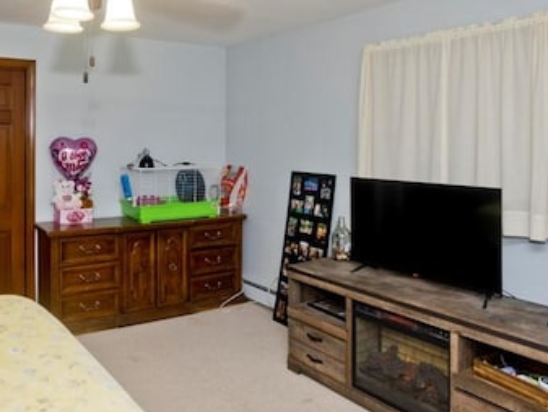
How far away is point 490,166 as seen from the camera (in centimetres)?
315

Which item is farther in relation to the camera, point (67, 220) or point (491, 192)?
point (67, 220)

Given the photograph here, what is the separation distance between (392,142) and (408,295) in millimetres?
1148

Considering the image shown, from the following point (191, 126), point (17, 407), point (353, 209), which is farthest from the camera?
point (191, 126)

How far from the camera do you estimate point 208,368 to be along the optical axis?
3511 millimetres

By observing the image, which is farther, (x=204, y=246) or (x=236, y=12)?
(x=204, y=246)

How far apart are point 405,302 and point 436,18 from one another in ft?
5.81

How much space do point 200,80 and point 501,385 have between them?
3.63 meters

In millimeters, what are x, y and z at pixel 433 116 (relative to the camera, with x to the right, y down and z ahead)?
(972, -565, 3413)

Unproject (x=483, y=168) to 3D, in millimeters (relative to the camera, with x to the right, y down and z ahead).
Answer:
(1167, -223, 3172)

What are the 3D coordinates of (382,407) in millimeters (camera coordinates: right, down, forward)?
(564, 1073, 3040)

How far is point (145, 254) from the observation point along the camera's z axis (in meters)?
4.27

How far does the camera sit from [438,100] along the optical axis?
3.37 meters

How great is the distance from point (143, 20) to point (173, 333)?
7.93 ft

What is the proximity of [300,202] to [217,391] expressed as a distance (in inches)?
68.1

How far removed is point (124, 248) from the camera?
415cm

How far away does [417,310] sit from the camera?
9.16ft

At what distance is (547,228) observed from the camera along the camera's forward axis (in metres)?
2.92

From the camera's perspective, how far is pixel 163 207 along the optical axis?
4404 mm

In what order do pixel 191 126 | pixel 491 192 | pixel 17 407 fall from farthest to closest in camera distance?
pixel 191 126 > pixel 491 192 > pixel 17 407

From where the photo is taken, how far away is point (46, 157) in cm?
417

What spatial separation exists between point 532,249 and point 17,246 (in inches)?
142

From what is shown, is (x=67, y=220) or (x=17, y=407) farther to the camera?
(x=67, y=220)
